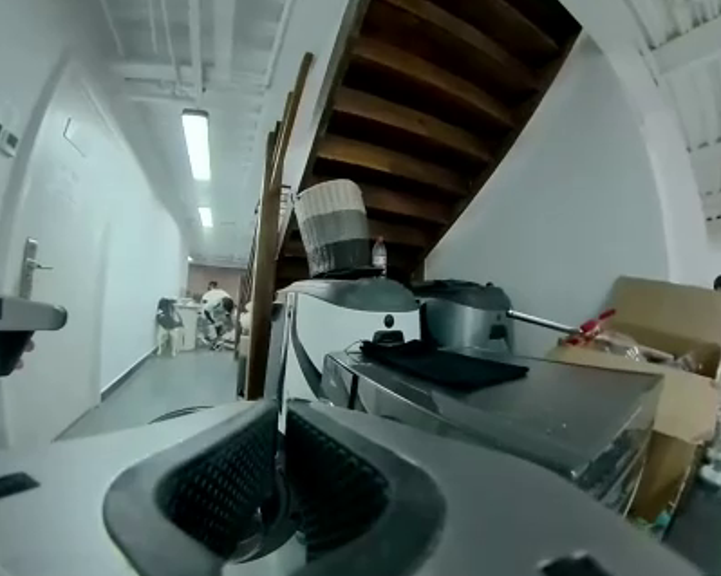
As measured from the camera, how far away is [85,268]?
1.183 meters

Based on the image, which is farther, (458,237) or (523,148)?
(458,237)

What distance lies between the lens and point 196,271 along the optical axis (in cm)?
378.3

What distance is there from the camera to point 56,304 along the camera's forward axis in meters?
0.900

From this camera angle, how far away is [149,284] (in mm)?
2619

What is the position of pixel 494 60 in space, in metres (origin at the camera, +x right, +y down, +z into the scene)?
(0.806, -1.186, 1.205)

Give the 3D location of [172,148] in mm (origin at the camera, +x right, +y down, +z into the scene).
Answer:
(-1953, -1513, 2230)

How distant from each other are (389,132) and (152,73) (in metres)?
1.536

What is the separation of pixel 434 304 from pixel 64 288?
212.4 centimetres

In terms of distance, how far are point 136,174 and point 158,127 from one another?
53.2 cm

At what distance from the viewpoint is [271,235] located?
6.314ft

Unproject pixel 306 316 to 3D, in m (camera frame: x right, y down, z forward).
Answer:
(-0.215, 0.120, 1.092)

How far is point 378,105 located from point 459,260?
1.297 metres

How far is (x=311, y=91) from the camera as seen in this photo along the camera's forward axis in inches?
51.63

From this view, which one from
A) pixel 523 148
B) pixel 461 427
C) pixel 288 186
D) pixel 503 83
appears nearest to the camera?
pixel 461 427

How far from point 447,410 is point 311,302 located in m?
0.786

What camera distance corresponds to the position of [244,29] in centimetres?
114.0

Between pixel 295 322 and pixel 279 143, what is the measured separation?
1.354 m

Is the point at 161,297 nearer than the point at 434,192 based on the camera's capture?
No

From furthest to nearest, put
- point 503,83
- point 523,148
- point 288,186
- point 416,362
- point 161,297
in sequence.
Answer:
point 161,297 → point 288,186 → point 523,148 → point 503,83 → point 416,362

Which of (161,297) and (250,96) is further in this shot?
(161,297)

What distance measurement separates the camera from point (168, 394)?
2.009 m

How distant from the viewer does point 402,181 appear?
1743mm
